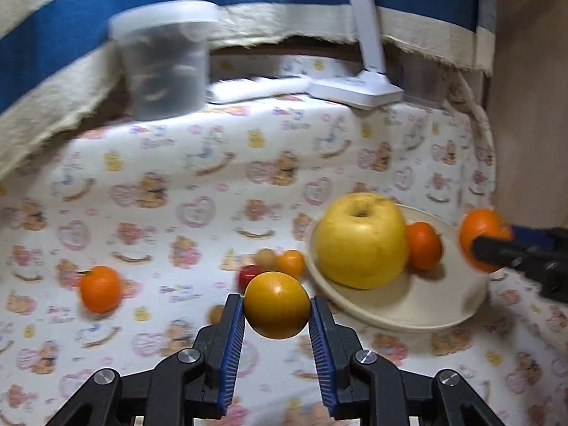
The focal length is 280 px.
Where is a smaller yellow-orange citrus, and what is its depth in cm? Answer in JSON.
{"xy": [276, 304], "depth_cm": 10.8}
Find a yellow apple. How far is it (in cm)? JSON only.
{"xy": [360, 240], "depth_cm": 20.6}
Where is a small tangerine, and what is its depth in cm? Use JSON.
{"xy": [424, 244], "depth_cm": 23.9}
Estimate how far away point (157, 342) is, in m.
0.201
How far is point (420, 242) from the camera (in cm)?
24.1
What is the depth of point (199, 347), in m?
0.085
